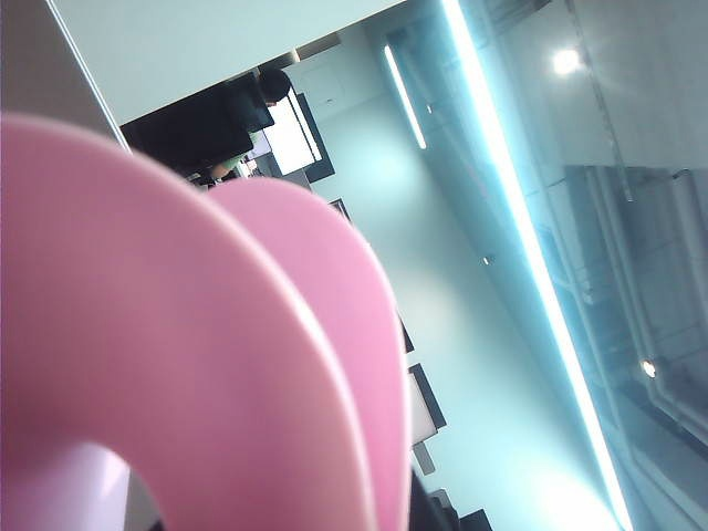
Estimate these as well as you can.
Find the distance between pixel (18, 91) and the camera. In cm, please. Leave out the unit.
48.8

From where this photo was taken, how far away is pixel (147, 16) (cm)? Leave out the unit.
183.3

camera to pixel (48, 215) distance pls
In cm, please. Leave out the unit.
6.5

